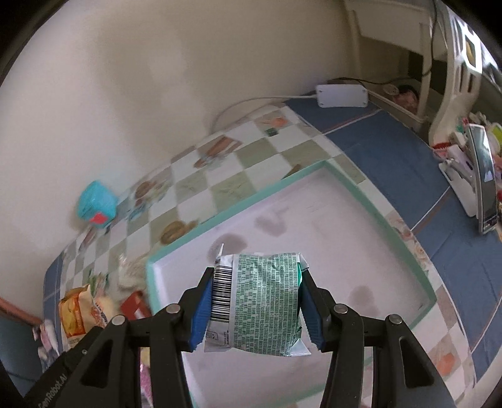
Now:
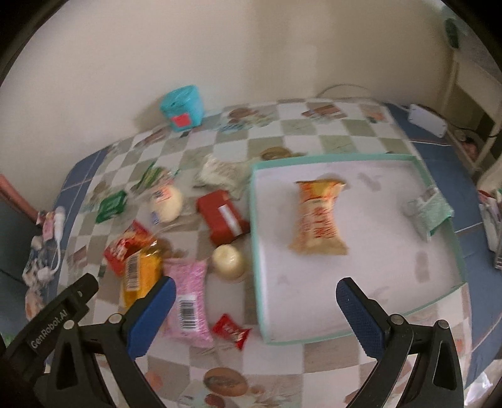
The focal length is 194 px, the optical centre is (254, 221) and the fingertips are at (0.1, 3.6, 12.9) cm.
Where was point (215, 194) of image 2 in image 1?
[129, 300]
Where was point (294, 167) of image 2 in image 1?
[182, 248]
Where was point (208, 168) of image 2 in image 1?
[122, 270]
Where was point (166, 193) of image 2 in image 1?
[99, 307]
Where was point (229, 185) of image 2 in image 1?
[140, 285]
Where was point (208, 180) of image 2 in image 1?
[124, 284]
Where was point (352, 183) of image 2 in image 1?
[249, 238]
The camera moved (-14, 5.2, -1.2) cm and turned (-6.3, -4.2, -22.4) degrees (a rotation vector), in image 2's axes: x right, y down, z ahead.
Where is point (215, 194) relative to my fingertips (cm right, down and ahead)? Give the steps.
Same point in image 1: (129, 300)
Lens distortion: too large to triangulate
Estimated depth: about 26.1 cm
Right of the camera: about -5.4 cm
Down from the camera: about -3.7 cm
From the fingertips = (right, down, depth) - fingertips = (-5.4, -3.7, 26.1) - (0.1, 3.6, 12.9) = (-5.5, -7.3, 13.2) cm
Is that point where the fingertips would close? no
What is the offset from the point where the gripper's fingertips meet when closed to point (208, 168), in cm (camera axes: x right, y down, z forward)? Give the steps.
Same point in image 1: (122, 270)
Lens distortion: too large to triangulate
Estimated depth: about 29.4 cm
Right of the camera: about -7.2 cm
Down from the camera: about -8.4 cm
From the fingertips = (right, down, depth) - fingertips = (-7.2, -8.4, 29.4) - (0.1, 3.6, 12.9) = (-7.3, -12.0, 16.5) cm
Is that point where the fingertips would close? no
